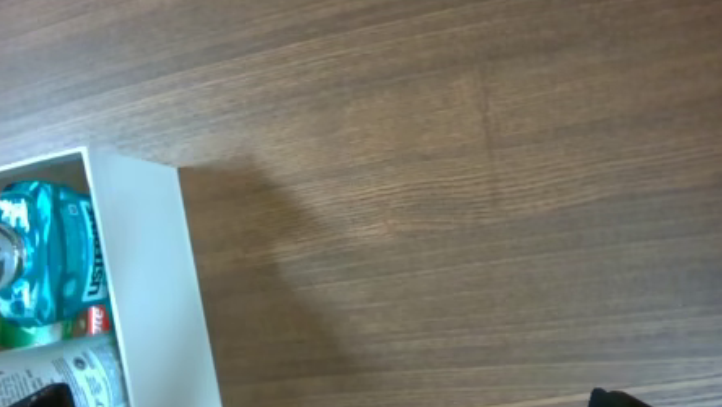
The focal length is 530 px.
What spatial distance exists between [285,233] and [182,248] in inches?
2.90

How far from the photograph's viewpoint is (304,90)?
0.380 meters

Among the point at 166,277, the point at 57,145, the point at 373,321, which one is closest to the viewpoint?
the point at 166,277

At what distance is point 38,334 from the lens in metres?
0.289

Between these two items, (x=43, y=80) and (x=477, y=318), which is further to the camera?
(x=43, y=80)

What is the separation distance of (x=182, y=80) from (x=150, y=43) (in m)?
0.041

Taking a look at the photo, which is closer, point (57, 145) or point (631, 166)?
point (631, 166)

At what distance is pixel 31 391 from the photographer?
0.242m

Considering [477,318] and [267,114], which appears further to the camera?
[267,114]

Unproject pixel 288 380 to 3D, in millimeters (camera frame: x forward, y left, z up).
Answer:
(369, 52, -125)

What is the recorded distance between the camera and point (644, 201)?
1.118 ft

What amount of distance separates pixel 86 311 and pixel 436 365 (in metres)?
0.223

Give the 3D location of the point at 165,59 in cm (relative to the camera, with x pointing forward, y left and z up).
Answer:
(39.8, 14.9, 10.9)

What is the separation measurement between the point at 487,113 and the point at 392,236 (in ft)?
0.343

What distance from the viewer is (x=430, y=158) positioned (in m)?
0.363

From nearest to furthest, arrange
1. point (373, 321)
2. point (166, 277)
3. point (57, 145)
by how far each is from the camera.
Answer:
point (166, 277), point (373, 321), point (57, 145)

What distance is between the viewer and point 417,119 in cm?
36.6

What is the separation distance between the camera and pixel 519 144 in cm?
35.5

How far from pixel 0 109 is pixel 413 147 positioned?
1.100 ft

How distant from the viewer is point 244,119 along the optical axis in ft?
1.265

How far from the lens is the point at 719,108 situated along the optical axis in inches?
13.28

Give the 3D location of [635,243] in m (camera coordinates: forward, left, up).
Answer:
(0.340, -0.175, -0.026)

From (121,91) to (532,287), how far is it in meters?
0.334
